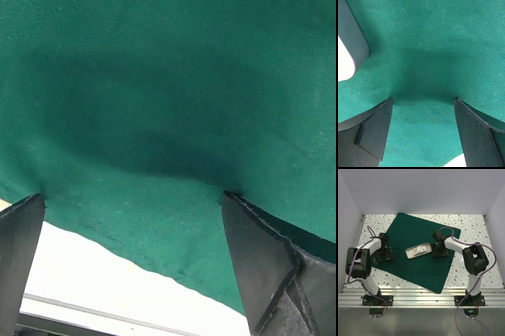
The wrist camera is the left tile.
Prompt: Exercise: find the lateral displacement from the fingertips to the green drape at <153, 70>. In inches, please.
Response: 0.4 in to the right

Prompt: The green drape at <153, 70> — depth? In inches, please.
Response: 4.2 in

